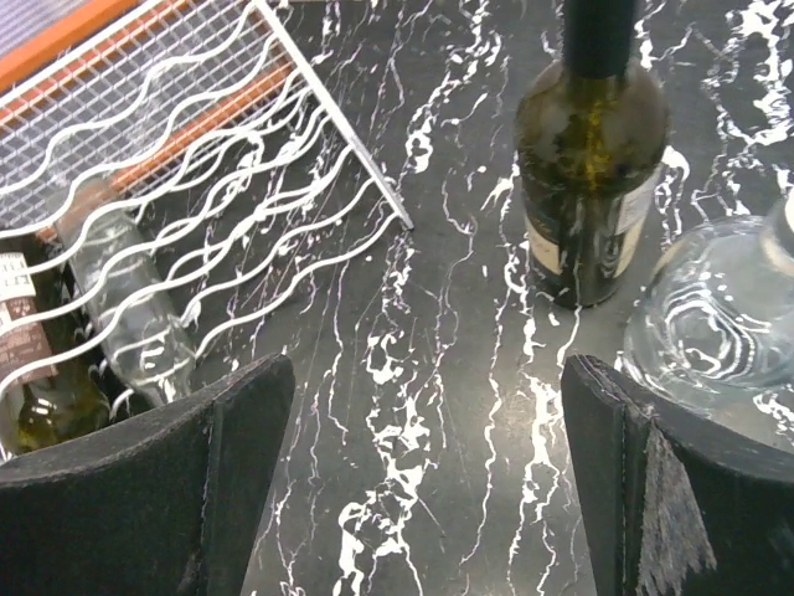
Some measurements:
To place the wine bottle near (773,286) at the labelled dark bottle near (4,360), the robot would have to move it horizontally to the left in the image.
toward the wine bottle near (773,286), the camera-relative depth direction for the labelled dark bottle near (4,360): closer
